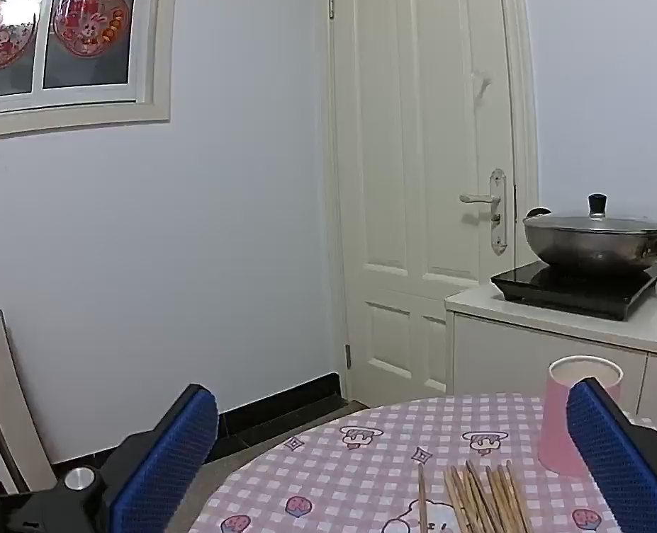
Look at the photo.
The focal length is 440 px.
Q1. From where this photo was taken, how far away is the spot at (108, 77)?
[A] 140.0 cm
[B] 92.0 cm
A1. A

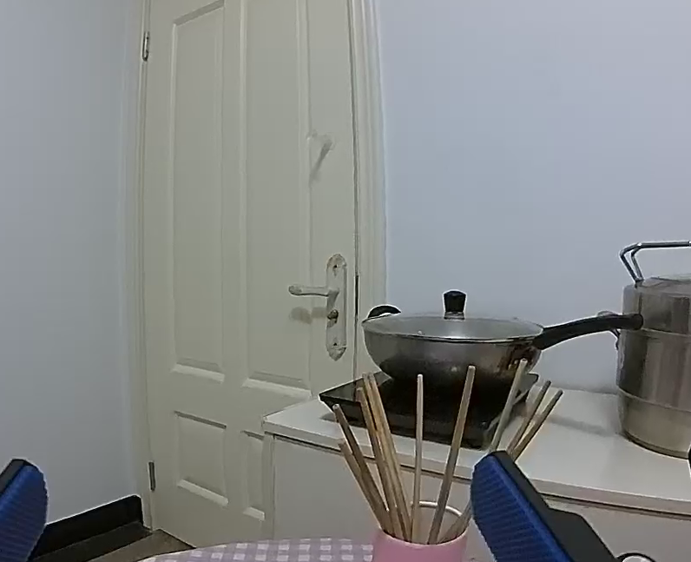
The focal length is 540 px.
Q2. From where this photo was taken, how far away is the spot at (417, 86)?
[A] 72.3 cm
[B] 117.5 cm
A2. B

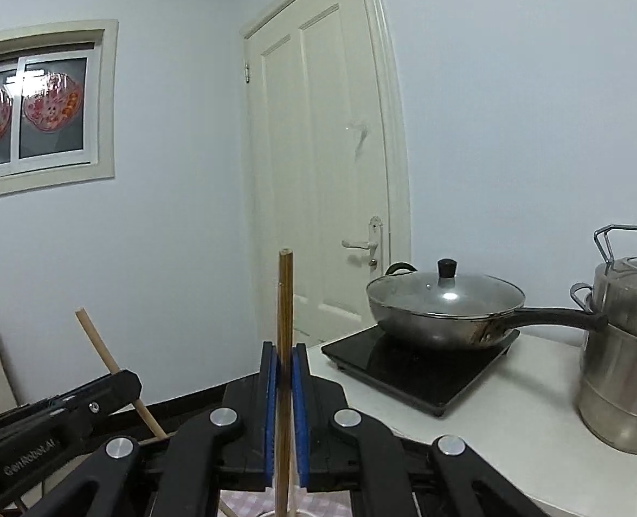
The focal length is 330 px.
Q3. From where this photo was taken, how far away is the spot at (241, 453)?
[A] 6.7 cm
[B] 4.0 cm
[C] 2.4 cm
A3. A

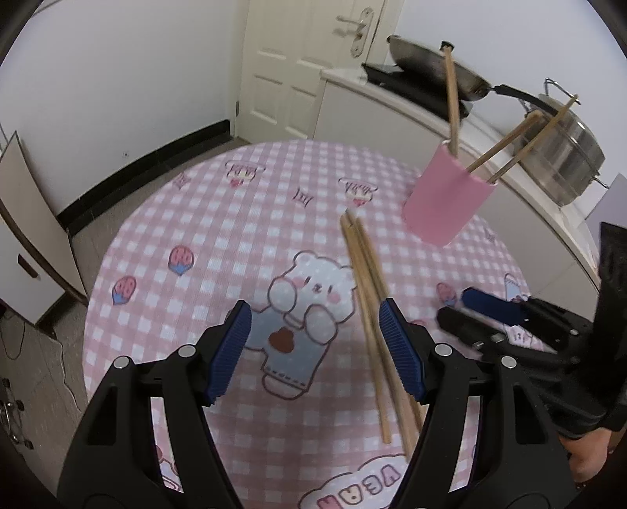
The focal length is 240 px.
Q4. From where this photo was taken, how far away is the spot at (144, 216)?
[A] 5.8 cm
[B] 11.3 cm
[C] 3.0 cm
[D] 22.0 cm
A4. D

